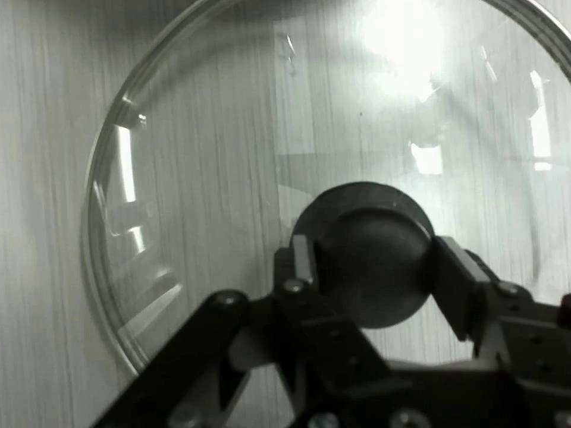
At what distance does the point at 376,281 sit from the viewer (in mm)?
157

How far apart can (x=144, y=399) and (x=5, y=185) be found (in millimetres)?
197

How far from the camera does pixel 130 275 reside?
0.232 m

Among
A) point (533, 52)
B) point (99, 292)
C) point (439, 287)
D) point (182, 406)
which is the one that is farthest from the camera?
point (533, 52)

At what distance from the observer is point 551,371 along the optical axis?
3.45 inches

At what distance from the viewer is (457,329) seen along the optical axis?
0.462 ft

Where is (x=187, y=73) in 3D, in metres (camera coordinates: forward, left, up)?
(0.234, 0.052, 0.075)

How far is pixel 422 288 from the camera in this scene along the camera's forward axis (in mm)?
159

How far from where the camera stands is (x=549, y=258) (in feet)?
0.789

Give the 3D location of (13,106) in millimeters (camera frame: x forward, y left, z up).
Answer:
(234, 144, 57)

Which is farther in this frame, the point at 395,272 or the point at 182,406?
the point at 395,272

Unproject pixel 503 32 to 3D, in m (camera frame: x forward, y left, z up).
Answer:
(0.241, -0.121, 0.101)

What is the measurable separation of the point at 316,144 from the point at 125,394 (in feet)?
0.568

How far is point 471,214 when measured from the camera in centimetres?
23.9

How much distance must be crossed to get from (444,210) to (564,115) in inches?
3.42

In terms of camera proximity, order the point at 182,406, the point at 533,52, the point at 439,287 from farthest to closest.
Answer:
the point at 533,52
the point at 439,287
the point at 182,406

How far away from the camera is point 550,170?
0.791ft

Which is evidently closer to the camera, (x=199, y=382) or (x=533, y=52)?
(x=199, y=382)

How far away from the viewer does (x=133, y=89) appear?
0.754 feet

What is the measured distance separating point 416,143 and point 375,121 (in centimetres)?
2.6

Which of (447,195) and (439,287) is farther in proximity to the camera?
(447,195)

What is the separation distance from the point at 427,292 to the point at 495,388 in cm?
7.0

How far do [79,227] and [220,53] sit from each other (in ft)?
0.394
